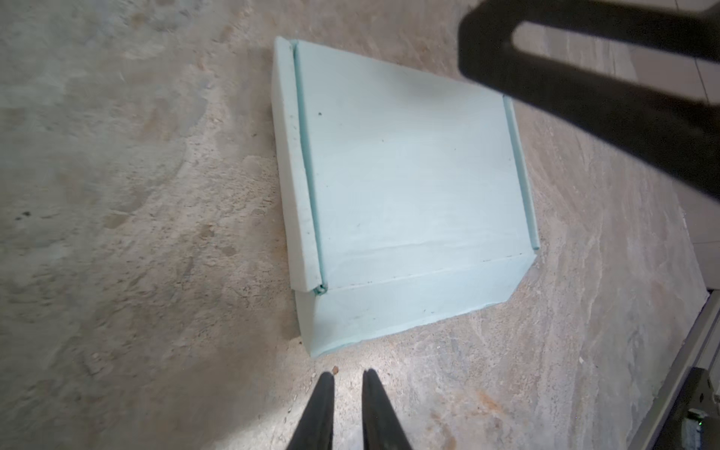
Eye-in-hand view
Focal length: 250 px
Tell me how far it is between the spot at pixel (150, 275) and the spot at pixel (66, 173). (Unit: cm)
5.1 centimetres
Would you say the spot at pixel (438, 372) or the spot at pixel (386, 212) is farther from the camera?
the spot at pixel (438, 372)
Measured from the camera, is the spot at pixel (66, 173) farther than the spot at pixel (459, 145)? Answer yes or no.
no
